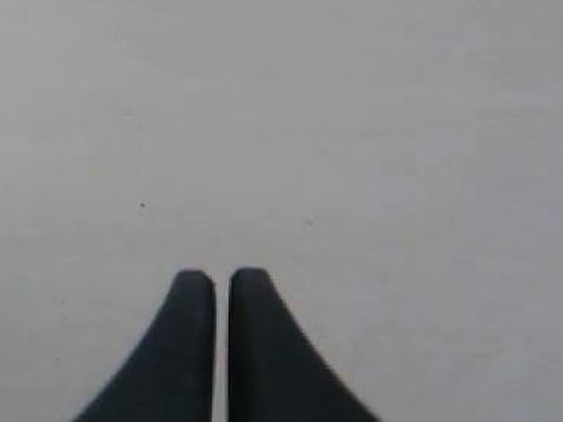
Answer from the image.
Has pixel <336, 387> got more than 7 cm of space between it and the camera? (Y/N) Y.
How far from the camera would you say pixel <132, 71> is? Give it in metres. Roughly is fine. ~0.50 m.
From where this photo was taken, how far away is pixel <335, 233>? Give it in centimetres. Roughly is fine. ~47 cm.
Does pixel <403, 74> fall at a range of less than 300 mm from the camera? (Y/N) N.
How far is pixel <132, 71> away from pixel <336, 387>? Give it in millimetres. ~440 mm.
